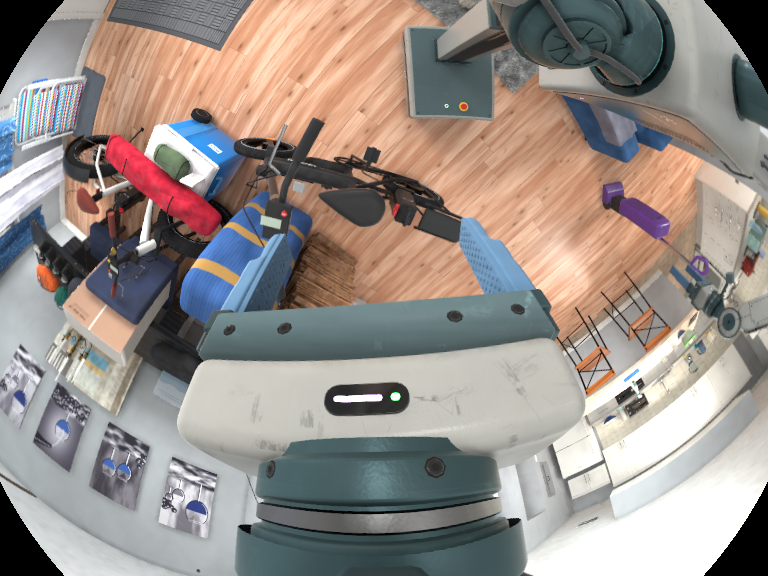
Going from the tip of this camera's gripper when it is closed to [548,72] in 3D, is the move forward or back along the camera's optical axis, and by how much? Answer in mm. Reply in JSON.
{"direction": "forward", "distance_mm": 62}

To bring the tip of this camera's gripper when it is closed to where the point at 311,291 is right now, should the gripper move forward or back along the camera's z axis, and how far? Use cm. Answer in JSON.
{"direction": "forward", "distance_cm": 119.2}

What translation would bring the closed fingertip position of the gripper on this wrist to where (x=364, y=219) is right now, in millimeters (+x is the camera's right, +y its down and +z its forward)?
(-66, -223, 779)

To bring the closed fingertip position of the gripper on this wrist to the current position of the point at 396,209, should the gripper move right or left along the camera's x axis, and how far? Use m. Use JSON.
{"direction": "right", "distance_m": 0.057}

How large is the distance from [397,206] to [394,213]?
1.23 inches

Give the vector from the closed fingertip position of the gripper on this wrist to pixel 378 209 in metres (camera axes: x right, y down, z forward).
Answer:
(-0.014, -0.256, 0.760)

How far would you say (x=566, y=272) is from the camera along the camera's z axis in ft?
6.760

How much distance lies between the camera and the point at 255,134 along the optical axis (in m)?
1.277

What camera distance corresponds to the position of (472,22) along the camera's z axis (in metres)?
0.451

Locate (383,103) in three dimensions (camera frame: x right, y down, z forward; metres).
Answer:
(-0.003, -1.060, 1.230)

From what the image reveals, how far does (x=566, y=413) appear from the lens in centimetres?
4.5

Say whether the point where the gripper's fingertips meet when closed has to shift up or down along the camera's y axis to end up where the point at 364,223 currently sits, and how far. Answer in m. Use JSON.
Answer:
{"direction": "up", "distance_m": 0.211}

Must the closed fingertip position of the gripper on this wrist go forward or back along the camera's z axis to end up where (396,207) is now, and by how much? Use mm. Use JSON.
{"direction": "forward", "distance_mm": 843}

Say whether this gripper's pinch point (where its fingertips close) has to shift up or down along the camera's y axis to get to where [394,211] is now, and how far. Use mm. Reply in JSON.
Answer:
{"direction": "up", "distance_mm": 277}

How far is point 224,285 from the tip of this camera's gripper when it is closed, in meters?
0.913

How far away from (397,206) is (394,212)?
0.027m

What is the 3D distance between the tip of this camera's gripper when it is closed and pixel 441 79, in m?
1.288

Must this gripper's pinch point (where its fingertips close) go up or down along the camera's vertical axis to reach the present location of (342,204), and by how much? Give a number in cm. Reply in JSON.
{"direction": "up", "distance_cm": 26.9}

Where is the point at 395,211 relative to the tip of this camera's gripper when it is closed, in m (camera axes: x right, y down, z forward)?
(0.052, -0.272, 0.838)
